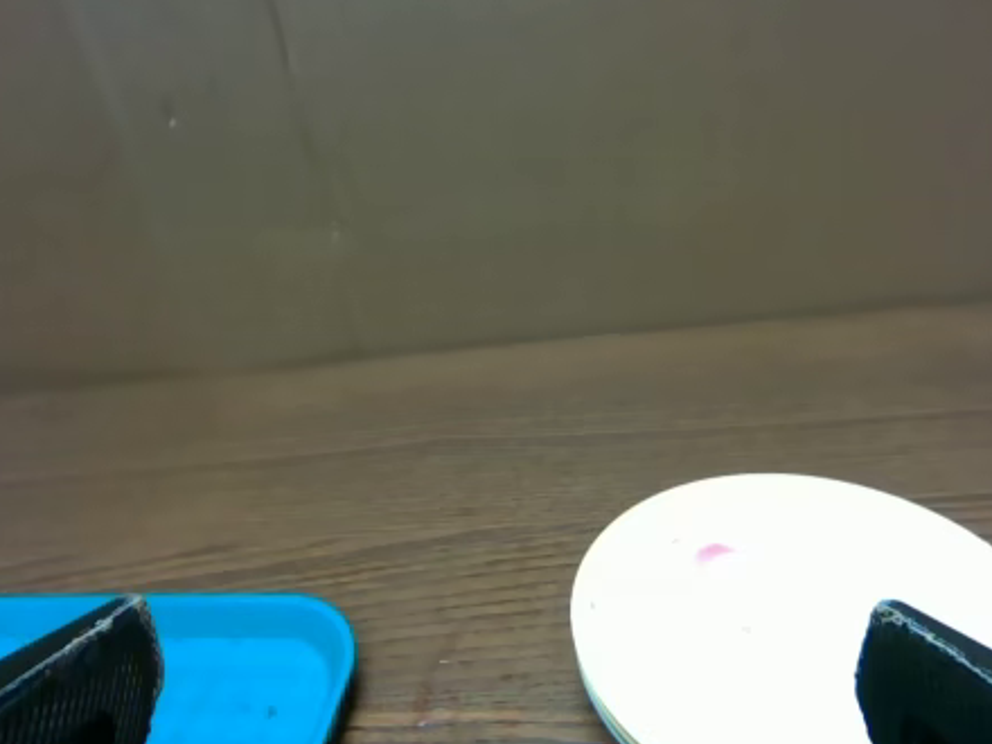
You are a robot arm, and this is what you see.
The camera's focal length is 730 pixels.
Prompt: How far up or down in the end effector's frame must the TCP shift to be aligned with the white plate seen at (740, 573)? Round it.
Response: 15 cm down.

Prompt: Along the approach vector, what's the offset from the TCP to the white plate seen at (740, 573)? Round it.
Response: 19 cm.

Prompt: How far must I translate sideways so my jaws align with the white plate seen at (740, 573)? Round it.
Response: 11 cm right.

